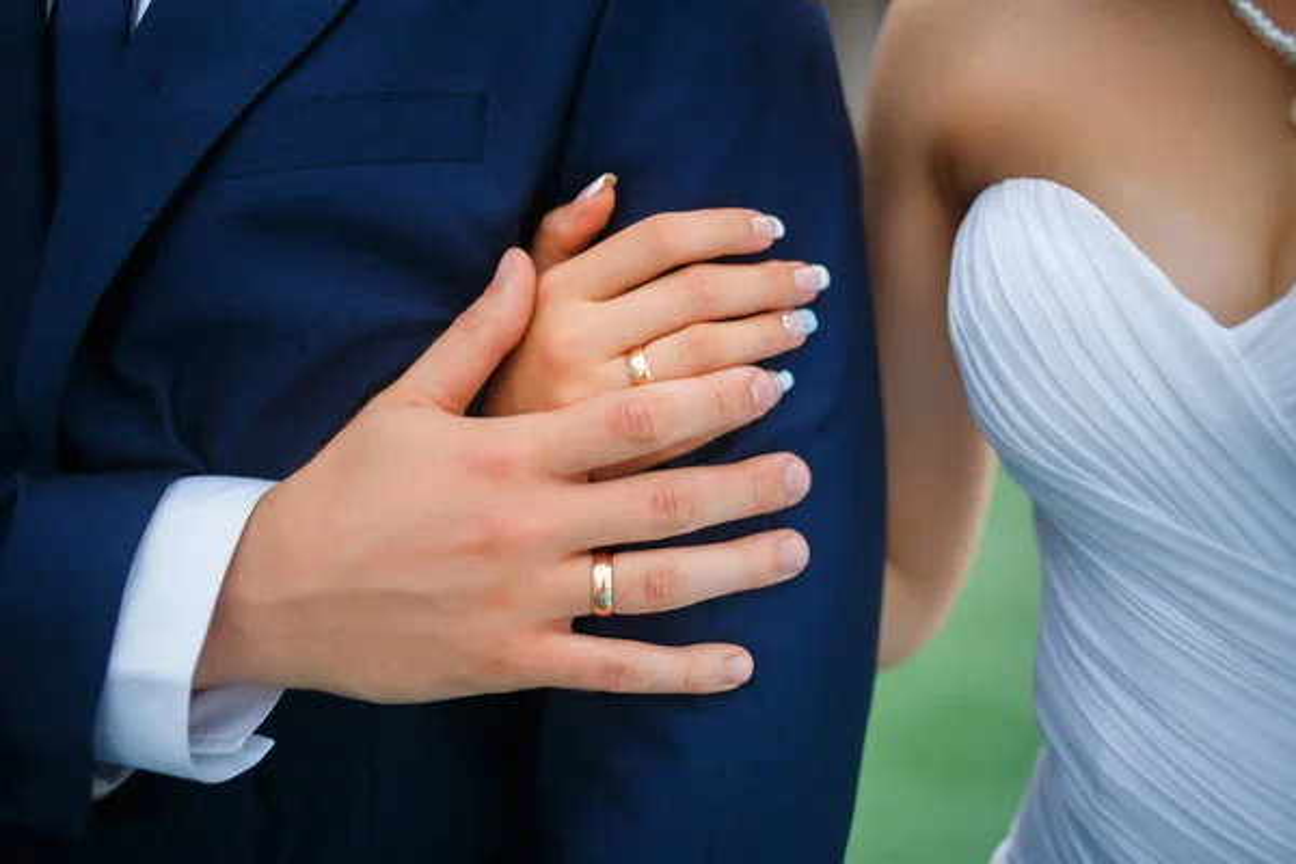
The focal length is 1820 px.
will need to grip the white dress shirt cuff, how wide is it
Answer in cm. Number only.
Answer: 5.8
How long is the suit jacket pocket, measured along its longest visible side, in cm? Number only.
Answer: 8.9
